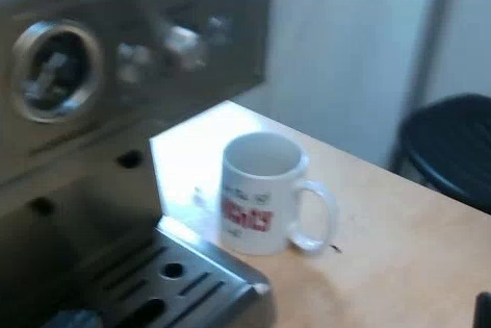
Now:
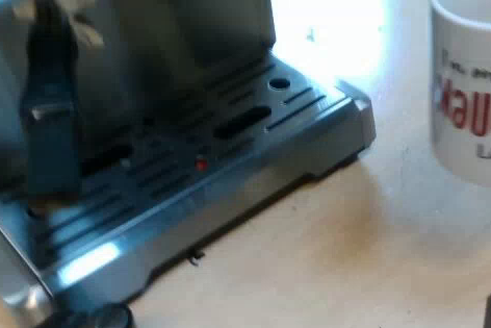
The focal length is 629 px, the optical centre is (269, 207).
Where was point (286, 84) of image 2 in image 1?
[181, 271]
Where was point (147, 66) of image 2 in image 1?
[22, 268]
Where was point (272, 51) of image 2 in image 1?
[161, 226]
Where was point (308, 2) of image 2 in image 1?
[191, 160]
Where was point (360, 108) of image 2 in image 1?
[261, 293]
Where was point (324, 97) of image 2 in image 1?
[222, 284]
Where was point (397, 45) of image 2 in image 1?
hidden
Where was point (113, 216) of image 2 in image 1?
out of view
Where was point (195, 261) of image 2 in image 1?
out of view
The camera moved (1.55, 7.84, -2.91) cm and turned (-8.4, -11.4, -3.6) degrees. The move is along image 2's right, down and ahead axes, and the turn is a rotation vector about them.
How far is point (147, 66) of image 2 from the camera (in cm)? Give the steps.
Match in image 1: (22, 268)
Lens distortion: small
With the camera's turn undone = (22, 268) rotated by (8.4, 11.4, 3.6) degrees = (158, 164)
Shift in y = 164 - 66 = 98 px
Pixels from centre = 164 - 207 = -43 px
Depth = (focal length * move down - pixels from centre * move ahead) / shift = (629 * 7.84 - (-43) * (-2.91)) / 98 = (4931.36 - 125.13) / 98 = 4806.23 / 98 = 49.0 cm
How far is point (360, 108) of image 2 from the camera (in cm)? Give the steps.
Match in image 1: (261, 293)
Lens distortion: small
With the camera's turn undone = (261, 293) rotated by (8.4, 11.4, 3.6) degrees = (385, 204)
Shift in y = 204 - 108 = 96 px
Pixels from centre = 204 - 207 = -3 px
Depth = (focal length * move down - pixels from centre * move ahead) / shift = (629 * 7.84 - (-3) * (-2.91)) / 96 = (4931.36 - 8.73) / 96 = 4922.63 / 96 = 51.3 cm
